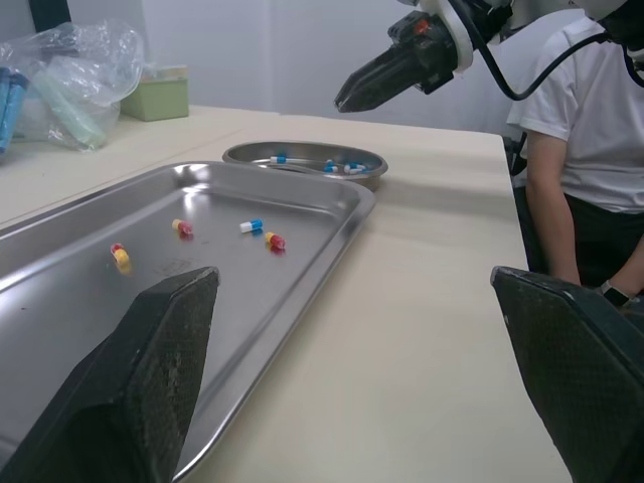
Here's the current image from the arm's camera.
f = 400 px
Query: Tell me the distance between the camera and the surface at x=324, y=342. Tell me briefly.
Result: Its depth is about 0.207 m.
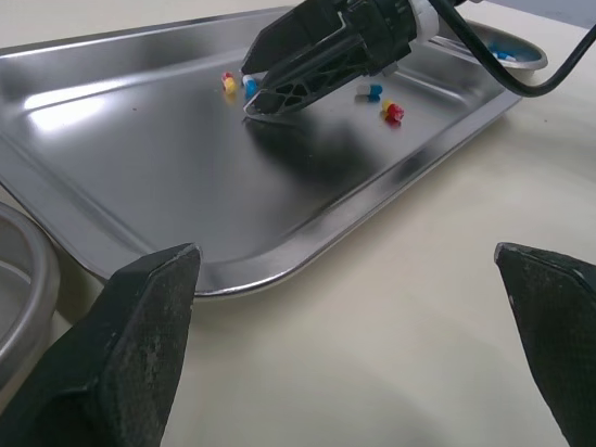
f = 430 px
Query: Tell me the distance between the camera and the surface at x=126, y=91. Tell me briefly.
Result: Its depth is about 0.254 m.
